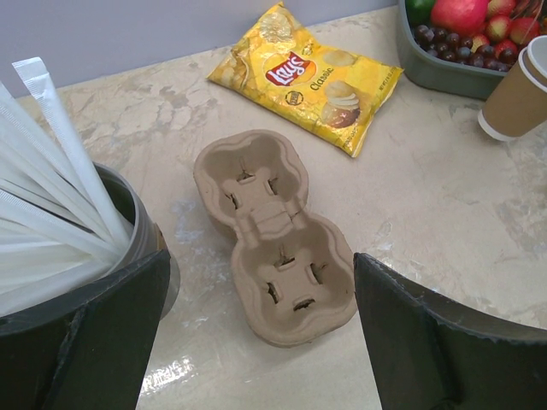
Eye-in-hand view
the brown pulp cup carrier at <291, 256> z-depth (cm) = 33.1
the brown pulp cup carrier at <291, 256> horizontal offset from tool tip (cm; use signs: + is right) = +2.2
